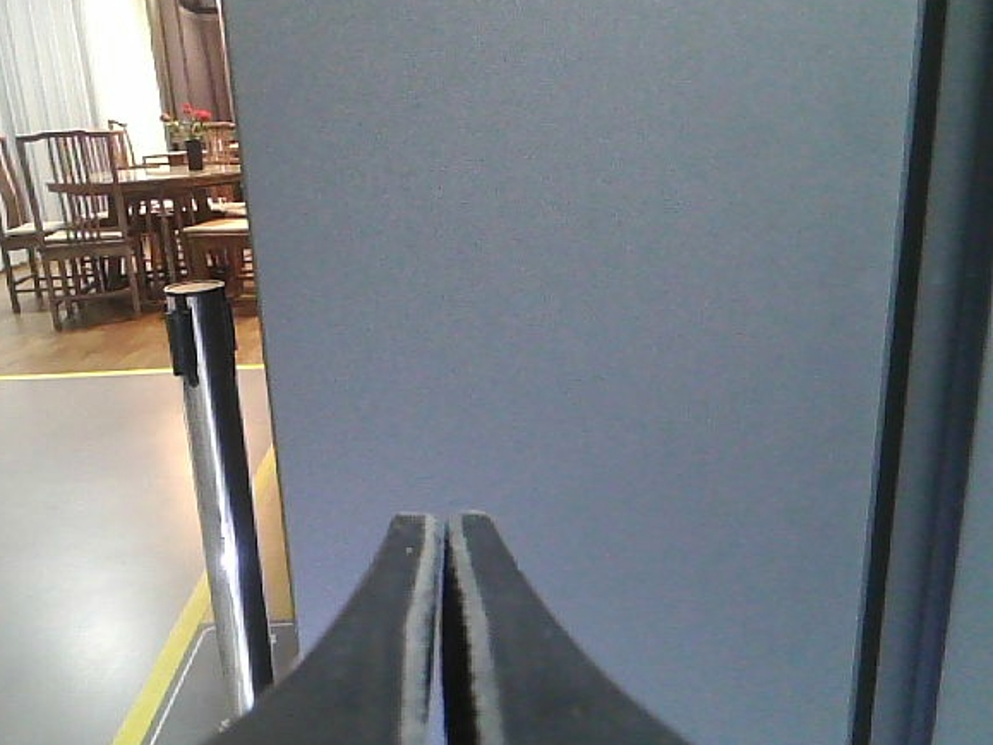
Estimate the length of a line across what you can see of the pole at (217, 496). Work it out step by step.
True size ≈ 5.7 cm
Edge pixels: (198, 500), (249, 492)
Size in the image = √((249 - 198)² + (500 - 492)²) = 52 px
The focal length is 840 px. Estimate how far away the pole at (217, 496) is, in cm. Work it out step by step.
Distance from the camera = focal length × true size / size in the image = 840 × 5.7 / 52 = 92.1 cm
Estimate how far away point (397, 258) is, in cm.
49.7
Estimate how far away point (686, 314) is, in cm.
50.7
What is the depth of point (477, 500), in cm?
54.4
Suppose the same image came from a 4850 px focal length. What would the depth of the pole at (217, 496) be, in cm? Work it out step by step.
Distance from the camera = focal length × true size / size in the image = 4850 × 5.7 / 52 = 531.6 cm
